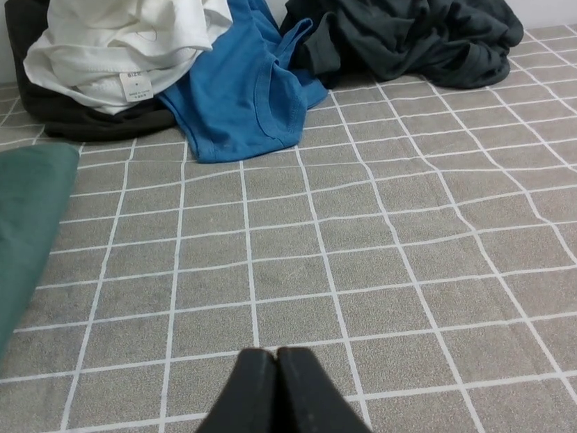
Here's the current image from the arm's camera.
### what depth is the spot at 201,246 at
Tell me briefly.
The z-distance from the camera to the spot at 201,246 is 42.4 cm.

### How much more depth does the spot at 511,251 have than the spot at 463,368? Tell me briefly.
The extra depth of the spot at 511,251 over the spot at 463,368 is 7.5 cm.

### Find the depth of the spot at 534,368. Tell me briefly.
The spot at 534,368 is at a depth of 31.8 cm.

### camera to the spot at 302,179 distance pls
Tell me briefly.
The spot at 302,179 has a depth from the camera of 48.7 cm.

